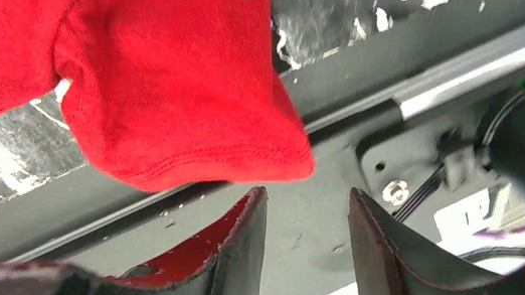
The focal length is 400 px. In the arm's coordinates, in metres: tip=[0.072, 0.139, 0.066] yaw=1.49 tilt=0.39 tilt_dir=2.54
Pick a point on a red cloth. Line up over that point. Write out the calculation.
Red cloth: pixel (137, 1)
Spot straight below the gripper: (288, 140)
Offset right in the image ≈ -0.055 m
Offset up in the image ≈ 0.065 m
Image right, in the arm's axes = (cos(yaw), sin(yaw)) = (cos(1.49), sin(1.49)) = (0.081, 0.997)
Image up, in the arm's axes = (-sin(yaw), cos(yaw)) = (-0.997, 0.081)
Move = offset right × image right + offset up × image up = -0.055 × (0.081, 0.997) + 0.065 × (-0.997, 0.081) = (-0.069, -0.050) m
Goal = tip + move = (0.072, 0.139) + (-0.069, -0.050) = (0.003, 0.089) m
Distance to move = √((-0.069)² + (-0.050)²) = 0.085 m
Lined up to begin with (within 0.02 m)? 0.085 ≥ 0.02, so no
